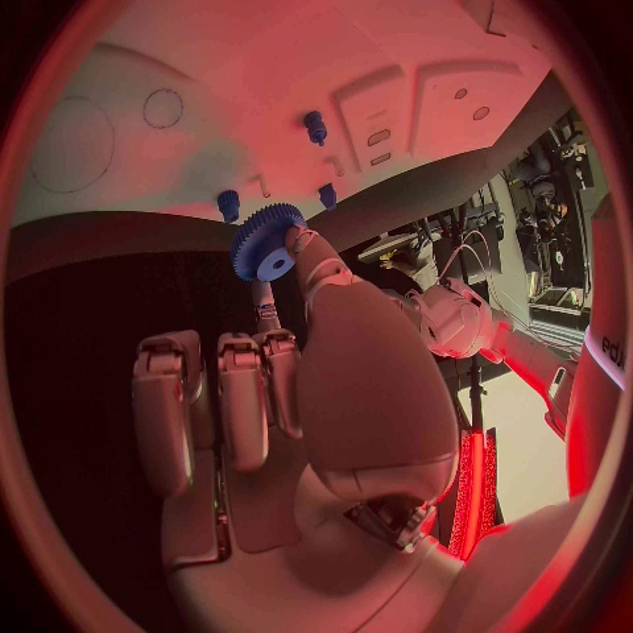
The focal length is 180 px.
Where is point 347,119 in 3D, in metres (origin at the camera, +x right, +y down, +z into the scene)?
(0.027, -0.120, 0.101)

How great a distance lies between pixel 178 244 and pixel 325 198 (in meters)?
0.206

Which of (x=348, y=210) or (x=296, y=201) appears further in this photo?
(x=348, y=210)

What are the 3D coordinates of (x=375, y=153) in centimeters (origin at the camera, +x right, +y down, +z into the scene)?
(6.6, -13.6, 14.8)

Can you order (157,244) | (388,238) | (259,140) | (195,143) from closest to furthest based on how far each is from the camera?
1. (195,143)
2. (259,140)
3. (157,244)
4. (388,238)

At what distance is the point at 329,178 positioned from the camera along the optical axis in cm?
18.9

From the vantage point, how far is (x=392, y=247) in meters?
1.552

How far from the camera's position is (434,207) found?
41.8 centimetres

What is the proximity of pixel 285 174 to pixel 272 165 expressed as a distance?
0.90 inches

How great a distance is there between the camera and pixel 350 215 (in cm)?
33.7

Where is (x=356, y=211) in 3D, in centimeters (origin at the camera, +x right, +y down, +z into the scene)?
(9.0, -17.0, 32.8)

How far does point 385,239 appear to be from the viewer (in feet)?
4.805

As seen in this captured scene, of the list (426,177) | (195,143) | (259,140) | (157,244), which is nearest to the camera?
(195,143)

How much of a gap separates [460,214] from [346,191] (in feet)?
2.176

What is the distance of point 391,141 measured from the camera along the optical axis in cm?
13.2

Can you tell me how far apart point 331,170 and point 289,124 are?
3.38 inches

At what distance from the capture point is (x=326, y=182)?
196mm

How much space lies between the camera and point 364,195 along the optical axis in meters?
0.265

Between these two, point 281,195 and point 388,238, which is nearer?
point 281,195

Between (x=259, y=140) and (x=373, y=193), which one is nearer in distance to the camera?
(x=259, y=140)

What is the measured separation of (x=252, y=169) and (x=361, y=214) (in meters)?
0.281

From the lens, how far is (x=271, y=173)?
0.484 ft

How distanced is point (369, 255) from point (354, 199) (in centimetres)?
145.8
